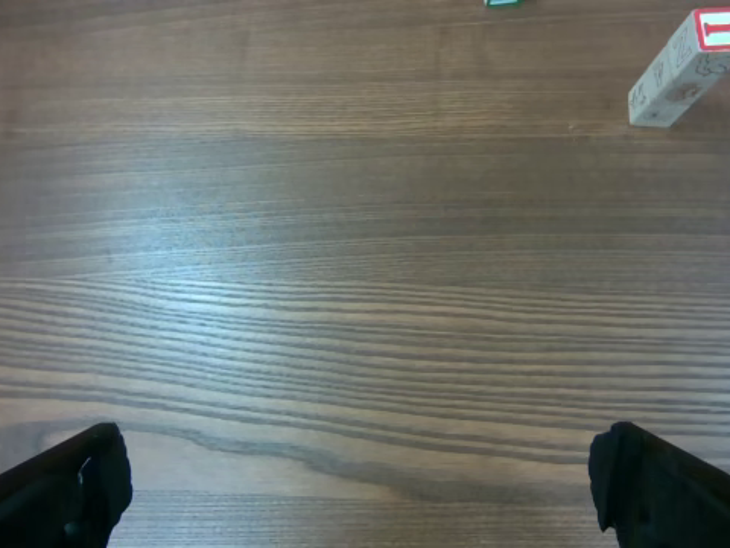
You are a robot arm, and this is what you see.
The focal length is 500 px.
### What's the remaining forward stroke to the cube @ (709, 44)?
9.9 in

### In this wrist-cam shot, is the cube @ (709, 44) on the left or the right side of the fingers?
Right

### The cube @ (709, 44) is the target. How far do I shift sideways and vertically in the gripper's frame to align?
Right 8.0 in, up 2.6 in

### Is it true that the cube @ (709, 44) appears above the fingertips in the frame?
Yes

